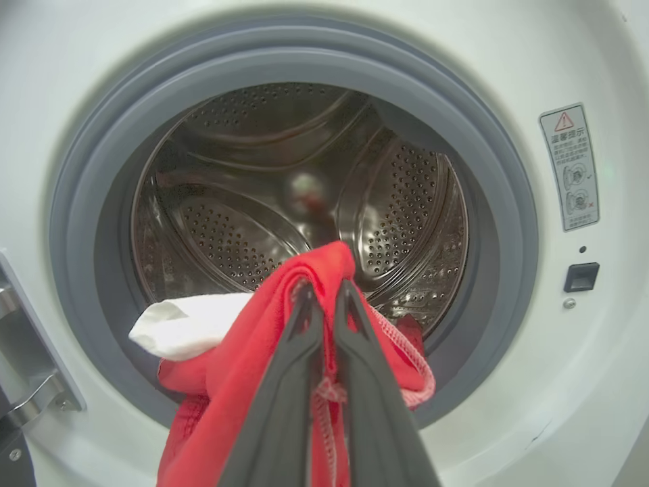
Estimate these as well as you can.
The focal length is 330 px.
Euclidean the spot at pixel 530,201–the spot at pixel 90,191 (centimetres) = 27.7
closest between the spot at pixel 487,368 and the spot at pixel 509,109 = spot at pixel 509,109
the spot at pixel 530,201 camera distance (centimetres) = 21.3
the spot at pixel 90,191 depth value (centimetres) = 19.8
